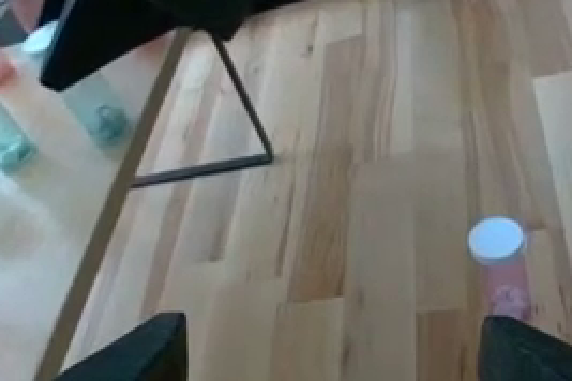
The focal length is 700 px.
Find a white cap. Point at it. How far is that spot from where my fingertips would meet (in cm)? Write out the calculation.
Where the fingertips would meet: at (347, 349), depth ≈ 11.0 cm
White cap: at (500, 234), depth ≈ 34.2 cm
Ahead = object depth − fingertip depth = 34.2 − 11.0 = 23.2 cm
Right of the fingertips ≈ 9.7 cm
Down from the fingertips ≈ -1.6 cm
Straight-line distance = √(ahead² + right² + down²) = √(23.2² + 9.7² + (-1.6)²) = 25.2 cm
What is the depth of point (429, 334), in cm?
39.4
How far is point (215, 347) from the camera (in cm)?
44.3
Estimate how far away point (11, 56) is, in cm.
48.2
